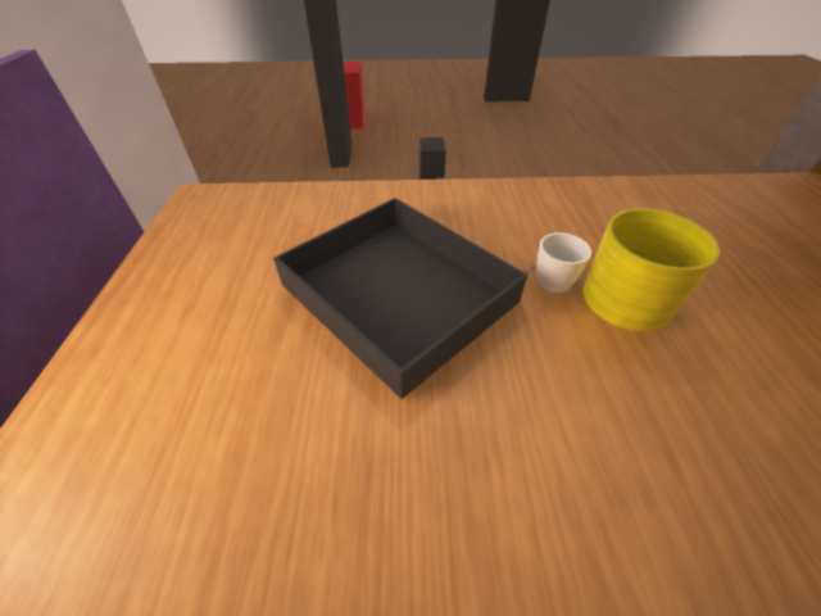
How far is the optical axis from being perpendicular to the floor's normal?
47°.

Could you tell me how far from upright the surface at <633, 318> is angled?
2°.

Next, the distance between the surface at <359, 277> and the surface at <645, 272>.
334 mm.

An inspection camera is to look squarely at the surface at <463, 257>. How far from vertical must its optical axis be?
89°.

